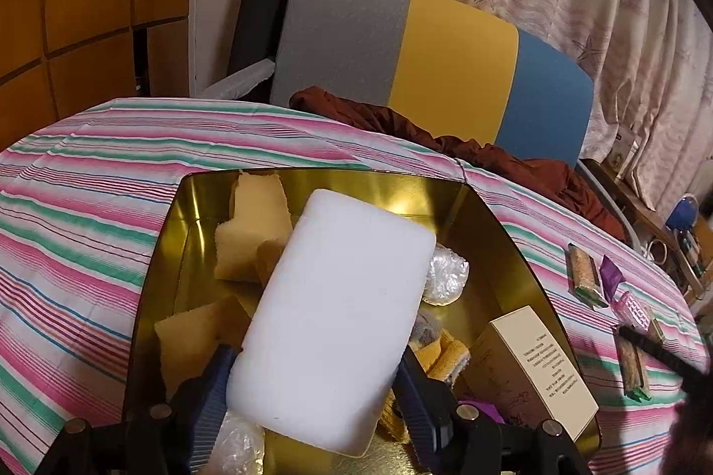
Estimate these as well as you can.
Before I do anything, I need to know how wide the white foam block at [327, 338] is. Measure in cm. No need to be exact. Roughly 5 cm.
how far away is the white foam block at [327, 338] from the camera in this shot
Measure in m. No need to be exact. That's 0.10 m.
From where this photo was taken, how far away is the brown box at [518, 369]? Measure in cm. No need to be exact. Somewhere near 14 cm.
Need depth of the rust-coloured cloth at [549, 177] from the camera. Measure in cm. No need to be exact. 53 cm.
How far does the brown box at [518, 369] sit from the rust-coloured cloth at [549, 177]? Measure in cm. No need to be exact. approx 63 cm
